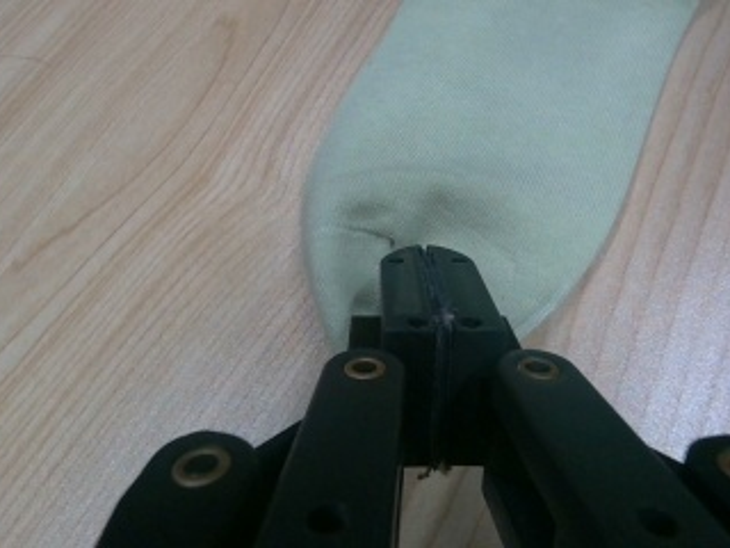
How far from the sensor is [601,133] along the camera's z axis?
125 millimetres

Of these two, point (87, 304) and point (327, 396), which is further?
point (87, 304)

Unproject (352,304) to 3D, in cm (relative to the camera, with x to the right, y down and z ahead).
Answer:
(-0.2, 0.6, 9.9)

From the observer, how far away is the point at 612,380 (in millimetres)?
103

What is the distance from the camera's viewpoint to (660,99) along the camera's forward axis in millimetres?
128

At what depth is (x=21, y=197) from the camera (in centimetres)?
14.4

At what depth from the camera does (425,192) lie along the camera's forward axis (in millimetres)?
105

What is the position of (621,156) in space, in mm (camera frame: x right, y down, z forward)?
(64, -30, 122)

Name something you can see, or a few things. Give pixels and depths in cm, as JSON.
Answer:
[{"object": "fabric", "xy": [498, 126], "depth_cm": 11.4}]

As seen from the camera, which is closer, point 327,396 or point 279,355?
point 327,396

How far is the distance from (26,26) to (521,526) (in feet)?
0.707

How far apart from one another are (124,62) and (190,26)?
24mm

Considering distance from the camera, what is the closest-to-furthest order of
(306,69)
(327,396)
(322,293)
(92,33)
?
(327,396) → (322,293) → (306,69) → (92,33)

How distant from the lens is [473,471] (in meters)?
0.098

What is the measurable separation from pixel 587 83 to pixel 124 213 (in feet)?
0.429

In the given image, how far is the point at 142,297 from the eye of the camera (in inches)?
4.94

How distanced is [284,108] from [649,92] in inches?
3.94

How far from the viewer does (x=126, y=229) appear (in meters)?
0.135
